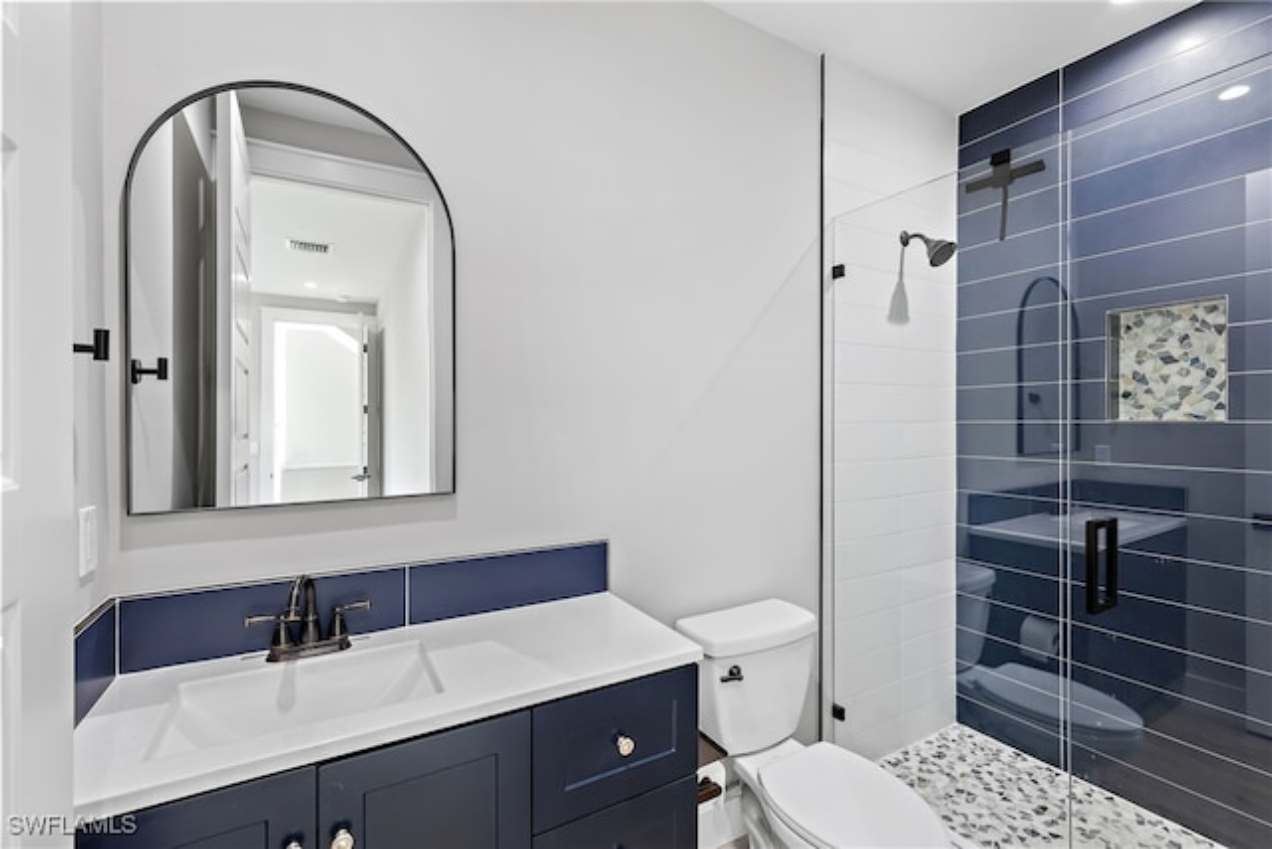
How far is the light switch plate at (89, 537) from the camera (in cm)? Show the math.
Edges: (87, 506), (87, 576)
True size ≈ 12.4 cm
Apparent size = 576 - 506 = 70 px
Focal length ≈ 610 px
Depth = focal length · true size / apparent size = 610 · 12.4 / 70 = 108.1 cm
